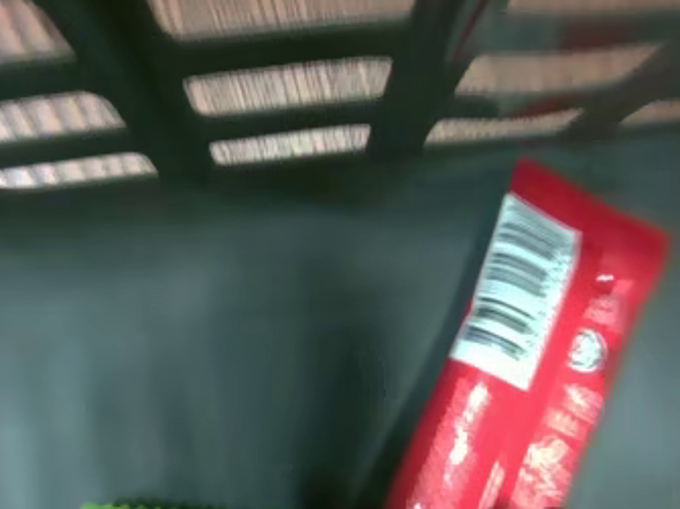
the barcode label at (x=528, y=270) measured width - 1.5 cm.
